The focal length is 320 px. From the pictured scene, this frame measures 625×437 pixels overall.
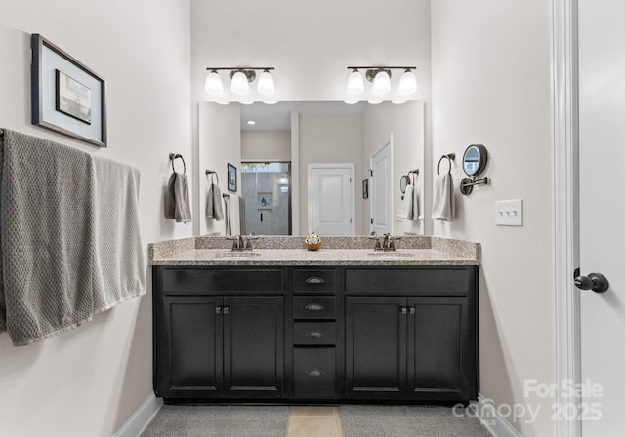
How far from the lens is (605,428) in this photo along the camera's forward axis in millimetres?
1098

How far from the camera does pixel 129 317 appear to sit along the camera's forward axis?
1701 millimetres

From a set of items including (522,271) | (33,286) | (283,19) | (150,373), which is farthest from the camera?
(283,19)

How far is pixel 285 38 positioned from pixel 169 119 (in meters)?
1.14

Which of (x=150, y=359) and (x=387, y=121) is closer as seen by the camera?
(x=150, y=359)

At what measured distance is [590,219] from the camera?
1147 millimetres

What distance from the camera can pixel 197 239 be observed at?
256 cm

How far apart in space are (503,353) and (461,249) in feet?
2.09

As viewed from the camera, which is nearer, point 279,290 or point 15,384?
point 15,384

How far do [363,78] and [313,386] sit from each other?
2.25 meters

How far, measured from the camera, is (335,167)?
2664mm

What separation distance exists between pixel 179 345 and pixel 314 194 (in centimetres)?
146

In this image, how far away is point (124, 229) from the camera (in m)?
1.55

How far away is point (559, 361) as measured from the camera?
126cm

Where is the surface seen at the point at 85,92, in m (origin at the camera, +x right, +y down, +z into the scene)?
(-0.96, -0.53, 1.37)

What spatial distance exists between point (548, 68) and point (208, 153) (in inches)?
86.9

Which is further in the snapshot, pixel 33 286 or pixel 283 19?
pixel 283 19

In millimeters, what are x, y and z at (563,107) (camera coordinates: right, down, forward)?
(945, -416, 1220)

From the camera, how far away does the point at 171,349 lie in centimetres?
194

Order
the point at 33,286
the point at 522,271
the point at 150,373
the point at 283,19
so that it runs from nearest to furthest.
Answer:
the point at 33,286
the point at 522,271
the point at 150,373
the point at 283,19

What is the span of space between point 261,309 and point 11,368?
43.9 inches

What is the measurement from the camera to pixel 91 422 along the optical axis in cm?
140

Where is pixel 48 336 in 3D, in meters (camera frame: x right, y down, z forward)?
(-0.86, 0.38, 1.05)
